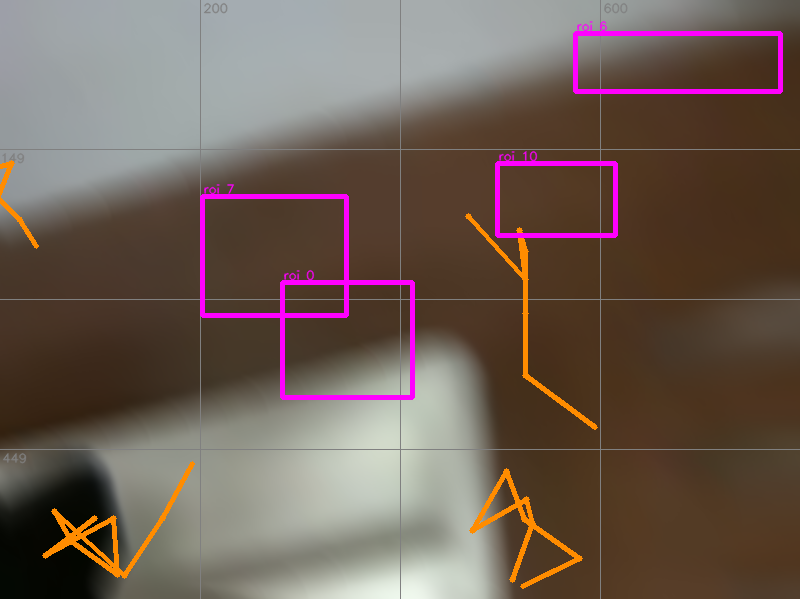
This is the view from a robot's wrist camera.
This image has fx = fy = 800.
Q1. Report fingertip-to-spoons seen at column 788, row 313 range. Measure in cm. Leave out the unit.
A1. 44.6

